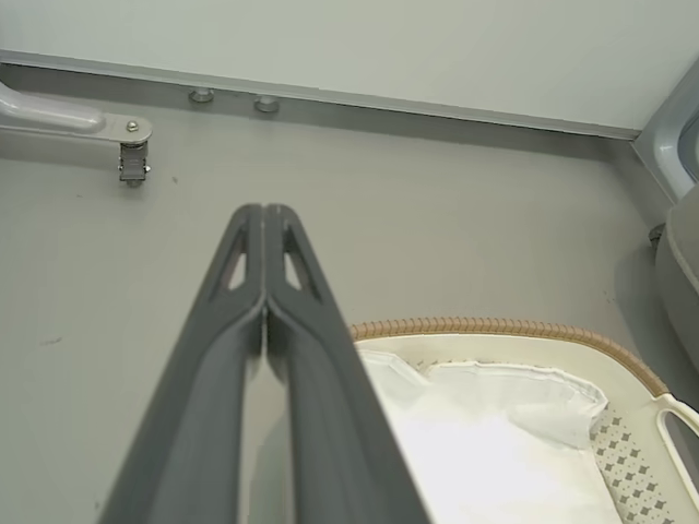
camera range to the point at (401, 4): 25 in
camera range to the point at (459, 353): 18 in
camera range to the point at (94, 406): 19 in
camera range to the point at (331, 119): 32 in
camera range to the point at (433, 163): 31 in
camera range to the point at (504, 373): 19 in
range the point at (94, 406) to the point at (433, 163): 22 in
